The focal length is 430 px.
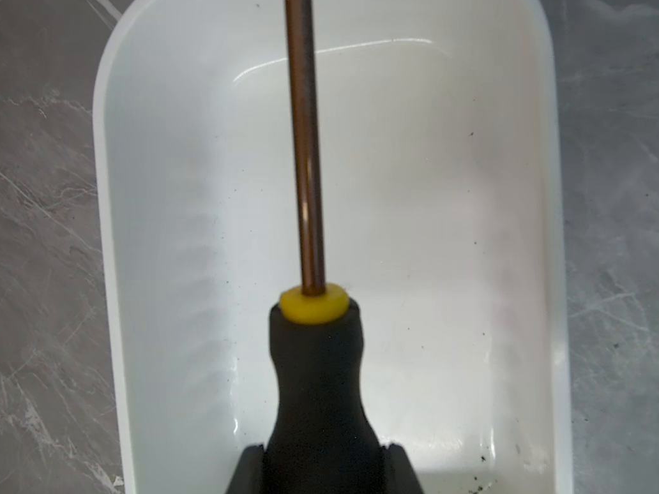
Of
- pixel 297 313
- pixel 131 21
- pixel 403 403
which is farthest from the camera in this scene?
pixel 403 403

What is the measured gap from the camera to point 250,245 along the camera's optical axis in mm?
220

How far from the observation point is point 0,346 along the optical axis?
0.284m

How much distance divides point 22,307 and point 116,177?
0.164 meters

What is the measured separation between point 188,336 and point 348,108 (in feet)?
0.416

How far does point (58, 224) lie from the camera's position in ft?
0.861

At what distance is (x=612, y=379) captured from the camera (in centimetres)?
18.4

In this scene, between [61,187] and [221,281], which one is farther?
[61,187]

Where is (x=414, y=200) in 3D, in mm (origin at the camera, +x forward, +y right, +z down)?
(198, 40, -21)

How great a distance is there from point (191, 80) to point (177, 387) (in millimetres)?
132

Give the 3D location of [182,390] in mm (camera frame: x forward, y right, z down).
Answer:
(203, -67, 61)

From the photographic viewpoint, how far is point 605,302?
0.182 m

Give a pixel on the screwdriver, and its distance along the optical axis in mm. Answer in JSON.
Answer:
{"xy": [317, 381], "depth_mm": 84}

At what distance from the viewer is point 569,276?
0.605 feet

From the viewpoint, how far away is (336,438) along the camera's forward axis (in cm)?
8.6

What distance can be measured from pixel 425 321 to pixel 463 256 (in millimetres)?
34

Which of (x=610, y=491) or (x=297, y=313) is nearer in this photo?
(x=297, y=313)

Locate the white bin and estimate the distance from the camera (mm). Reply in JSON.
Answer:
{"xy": [467, 184], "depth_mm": 191}

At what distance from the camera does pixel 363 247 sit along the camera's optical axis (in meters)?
0.206
